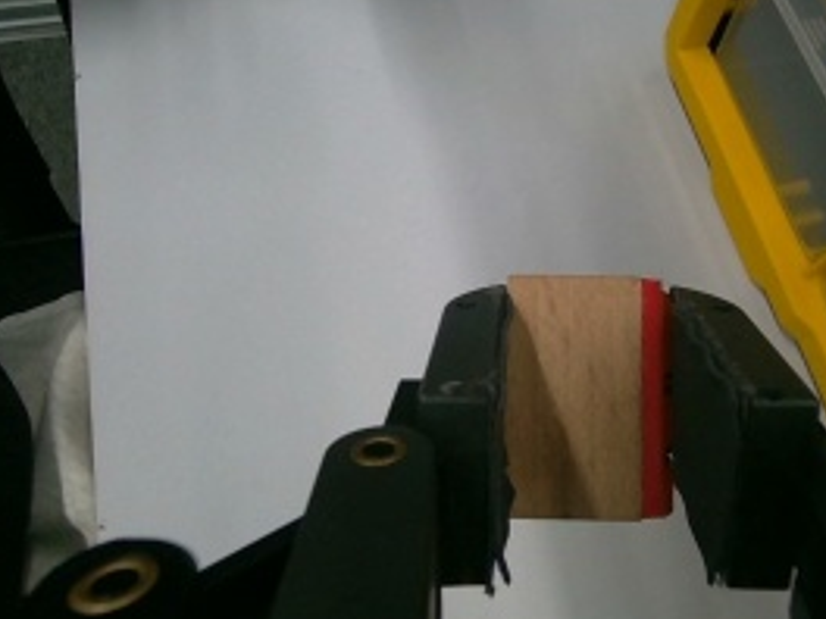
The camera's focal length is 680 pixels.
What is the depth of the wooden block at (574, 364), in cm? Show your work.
Real size ~ 3.2 cm
Edges: (574, 276), (574, 517)
Size in pixels = 517 - 276 = 241 px
Distance = focal length * real size / size in pixels = 680 * 3.2 / 241 = 9.0 cm
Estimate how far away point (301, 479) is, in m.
0.258
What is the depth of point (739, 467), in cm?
7.1
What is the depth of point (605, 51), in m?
0.346
